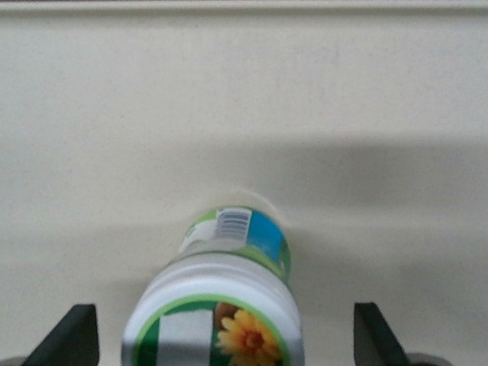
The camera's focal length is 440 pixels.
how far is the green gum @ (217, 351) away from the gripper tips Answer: 0.029 m.
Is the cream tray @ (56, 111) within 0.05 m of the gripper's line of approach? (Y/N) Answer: N.
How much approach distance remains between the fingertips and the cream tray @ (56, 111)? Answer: 0.055 m.
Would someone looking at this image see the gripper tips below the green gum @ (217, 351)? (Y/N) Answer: N.
